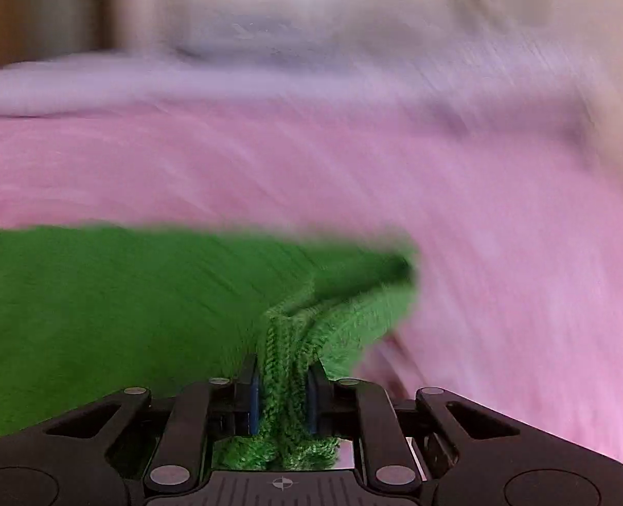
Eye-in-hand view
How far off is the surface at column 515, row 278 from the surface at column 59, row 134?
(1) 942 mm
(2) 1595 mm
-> 1
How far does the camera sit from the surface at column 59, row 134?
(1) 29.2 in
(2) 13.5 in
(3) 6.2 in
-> 1
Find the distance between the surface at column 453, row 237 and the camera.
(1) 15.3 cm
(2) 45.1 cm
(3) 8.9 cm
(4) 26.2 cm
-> 2
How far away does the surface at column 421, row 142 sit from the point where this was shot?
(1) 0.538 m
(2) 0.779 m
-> 2
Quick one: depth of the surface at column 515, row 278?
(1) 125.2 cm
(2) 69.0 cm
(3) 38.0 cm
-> 3
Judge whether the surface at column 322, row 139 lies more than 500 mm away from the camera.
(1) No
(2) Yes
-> 2
